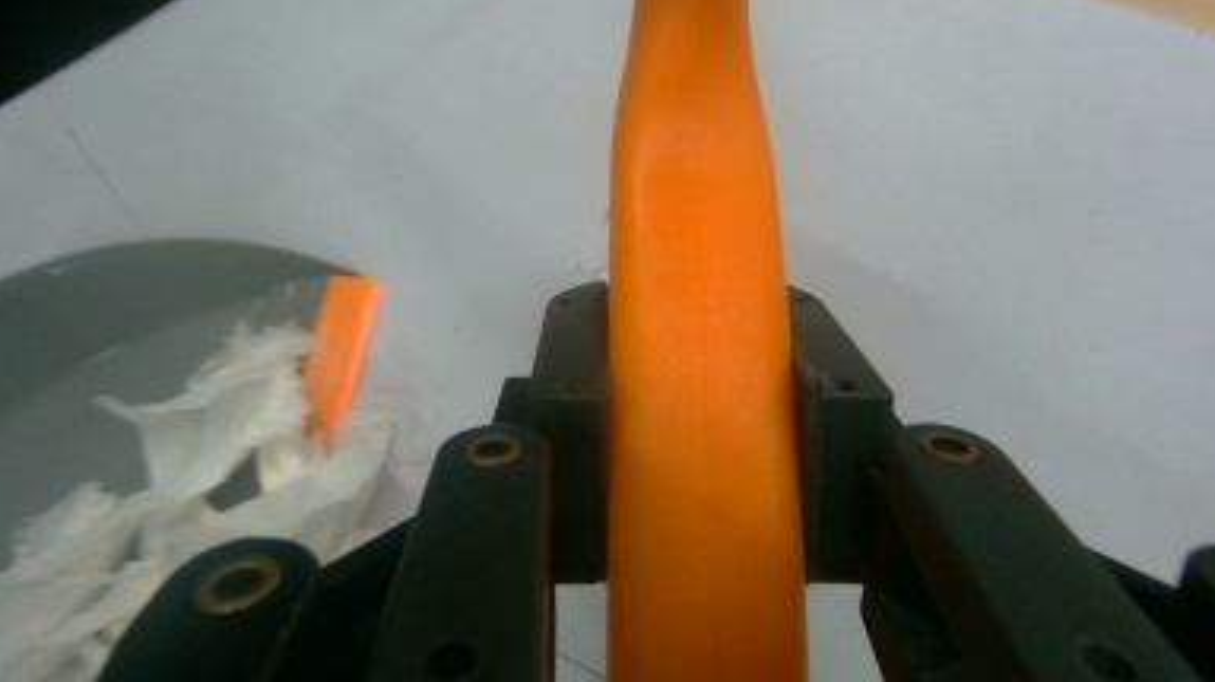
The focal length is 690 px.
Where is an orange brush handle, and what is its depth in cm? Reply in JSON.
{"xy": [705, 486], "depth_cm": 7.9}
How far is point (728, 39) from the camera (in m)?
0.099
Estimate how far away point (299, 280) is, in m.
0.235
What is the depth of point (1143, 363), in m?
0.175
